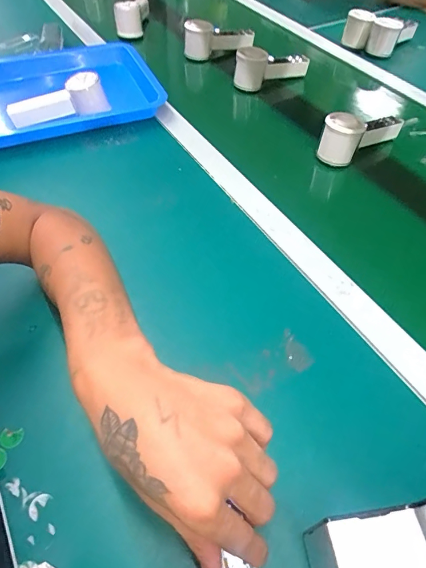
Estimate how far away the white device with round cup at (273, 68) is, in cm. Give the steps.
Opposite edges: (235, 60), (306, 73)
Real span ≈ 13.6 cm
Span in pixels = √((306 - 235)² + (73 - 60)²) = 72 px
Focal length ≈ 390 px
Depth = focal length × real span / span in pixels = 390 × 13.6 / 72 = 73.7 cm
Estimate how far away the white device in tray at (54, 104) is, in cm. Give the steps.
Opposite edges: (5, 110), (103, 90)
Real span ≈ 15.7 cm
Span in pixels = √((103 - 5)² + (110 - 90)²) = 100 px
Depth = focal length × real span / span in pixels = 390 × 15.7 / 100 = 61.2 cm
